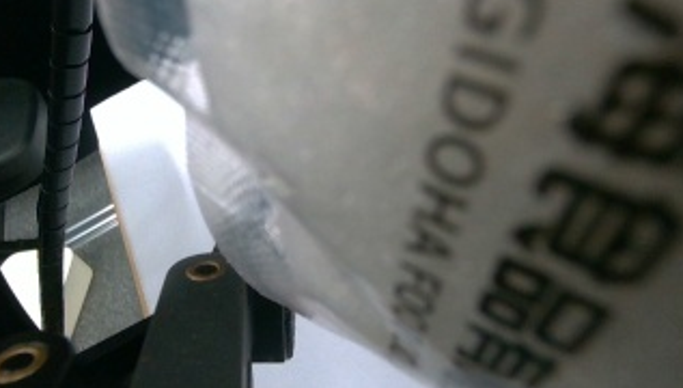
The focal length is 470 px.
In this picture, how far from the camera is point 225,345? Approx. 73 mm
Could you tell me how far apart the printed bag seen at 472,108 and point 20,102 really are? Approx. 256 mm
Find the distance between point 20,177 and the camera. Approx. 210 mm
